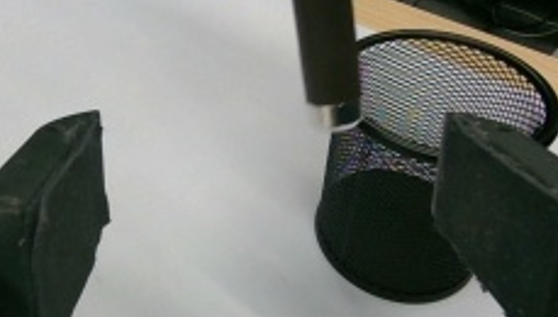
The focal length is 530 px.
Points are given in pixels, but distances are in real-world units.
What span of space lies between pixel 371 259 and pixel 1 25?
356mm

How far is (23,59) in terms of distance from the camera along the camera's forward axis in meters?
0.384

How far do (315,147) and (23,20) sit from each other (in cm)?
27.8

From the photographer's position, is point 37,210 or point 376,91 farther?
point 376,91

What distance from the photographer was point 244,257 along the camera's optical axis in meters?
0.273

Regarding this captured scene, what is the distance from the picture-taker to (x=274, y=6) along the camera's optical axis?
46.6 centimetres

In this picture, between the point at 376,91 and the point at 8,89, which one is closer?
the point at 376,91

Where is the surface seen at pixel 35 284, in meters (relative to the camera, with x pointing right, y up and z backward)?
(-0.031, -0.016, -0.067)

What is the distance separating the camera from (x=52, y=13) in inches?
17.14

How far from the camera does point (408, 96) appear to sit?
0.890ft

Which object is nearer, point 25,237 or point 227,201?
point 25,237

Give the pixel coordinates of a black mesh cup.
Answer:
(393, 237)

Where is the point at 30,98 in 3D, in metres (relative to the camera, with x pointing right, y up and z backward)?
(-0.173, 0.041, -0.352)

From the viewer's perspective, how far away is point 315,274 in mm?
270

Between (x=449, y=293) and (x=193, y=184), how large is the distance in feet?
0.474

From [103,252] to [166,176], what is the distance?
6.0 centimetres

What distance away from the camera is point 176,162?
317 mm

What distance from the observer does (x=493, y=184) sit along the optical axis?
0.282 ft
